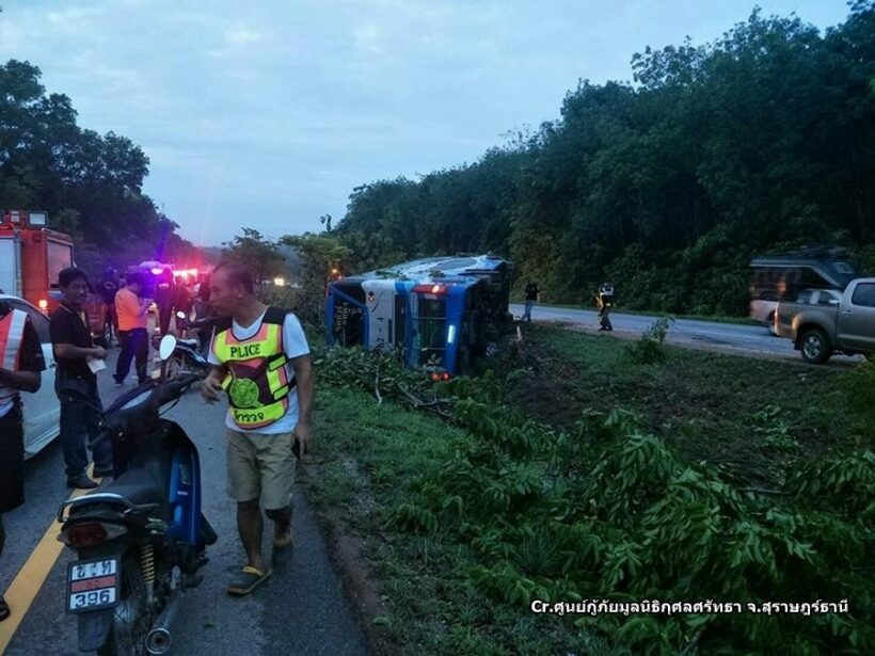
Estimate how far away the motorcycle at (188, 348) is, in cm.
422.3
